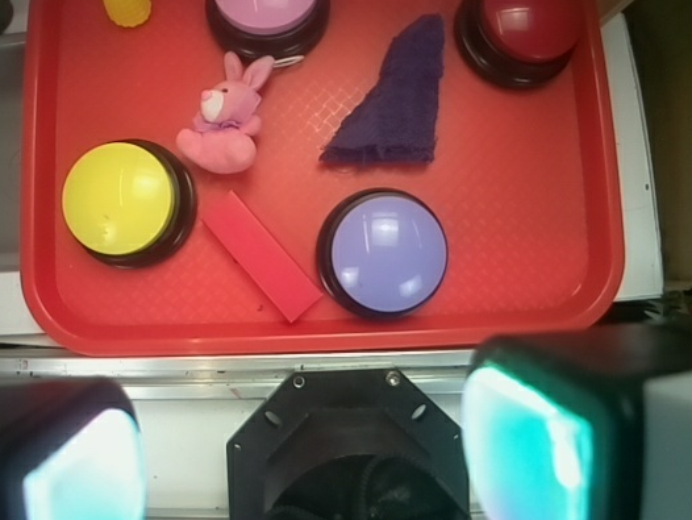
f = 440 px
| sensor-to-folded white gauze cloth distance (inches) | Not in this picture. |
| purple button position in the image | (383, 252) |
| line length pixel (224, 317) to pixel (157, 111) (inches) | 6.0 |
